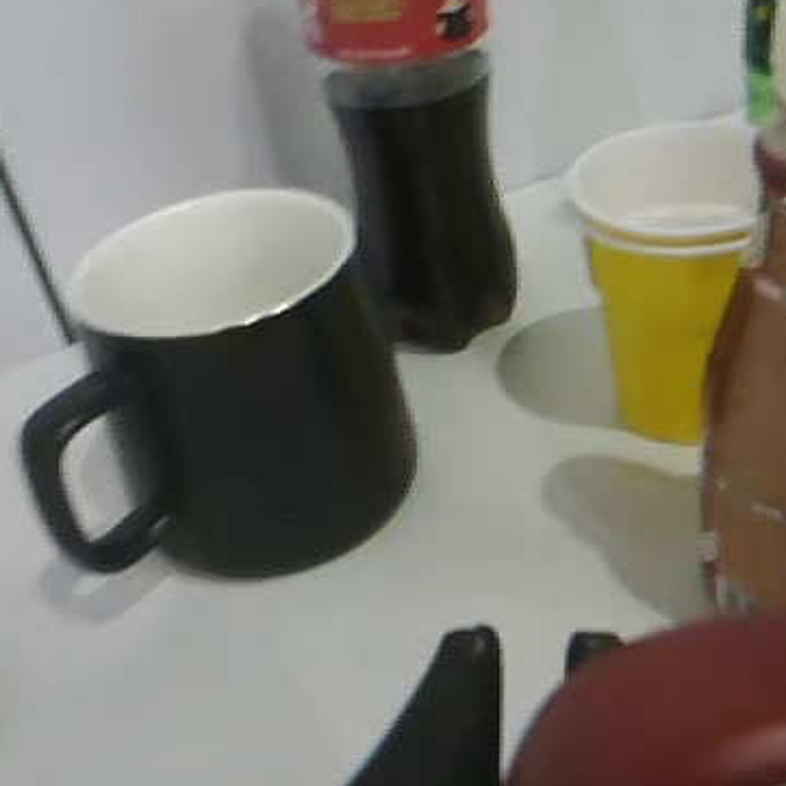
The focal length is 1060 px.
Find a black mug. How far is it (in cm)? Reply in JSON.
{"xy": [248, 391], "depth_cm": 28.3}
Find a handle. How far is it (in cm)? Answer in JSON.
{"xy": [103, 391], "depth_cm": 27.9}
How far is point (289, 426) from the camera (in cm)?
29.3
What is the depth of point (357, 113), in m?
0.357
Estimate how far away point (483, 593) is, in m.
0.307
